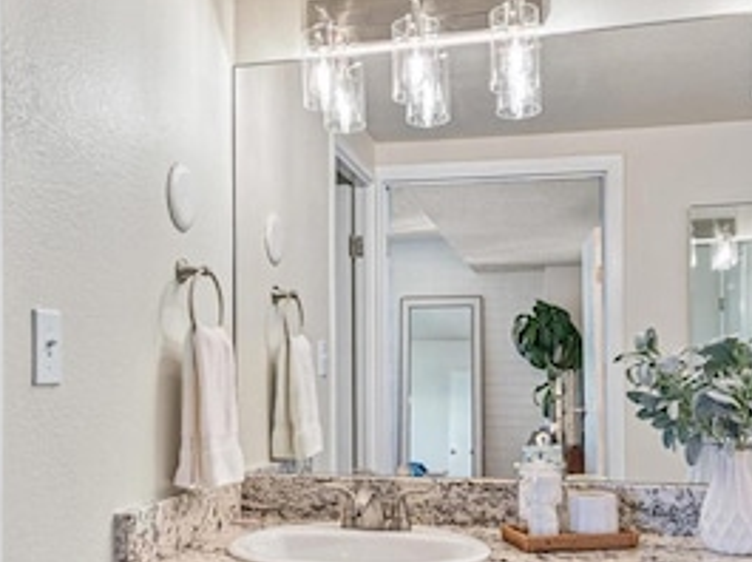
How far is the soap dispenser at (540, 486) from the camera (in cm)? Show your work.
Edge pixels: (544, 423), (544, 537)
Actual span ≈ 24.1 cm
Span in the image = 537 - 423 = 114 px
Focal length ≈ 860 px
Distance from the camera = focal length × actual span / span in the image = 860 × 24.1 / 114 = 181.8 cm
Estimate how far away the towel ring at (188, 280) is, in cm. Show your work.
Edge pixels: (176, 262), (196, 326)
Actual span ≈ 14.7 cm
Span in the image = √((196 - 176)² + (326 - 262)²) = 67 px
Distance from the camera = focal length × actual span / span in the image = 860 × 14.7 / 67 = 188.7 cm
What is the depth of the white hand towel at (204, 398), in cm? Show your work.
Edge pixels: (209, 325), (208, 489)
Actual span ≈ 34.4 cm
Span in the image = √((209 - 208)² + (489 - 325)²) = 164 px
Distance from the camera = focal length × actual span / span in the image = 860 × 34.4 / 164 = 180.4 cm
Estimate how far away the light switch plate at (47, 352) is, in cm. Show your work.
Edge pixels: (47, 308), (47, 386)
Actual span ≈ 12.5 cm
Span in the image = 386 - 308 = 78 px
Distance from the camera = focal length × actual span / span in the image = 860 × 12.5 / 78 = 137.8 cm
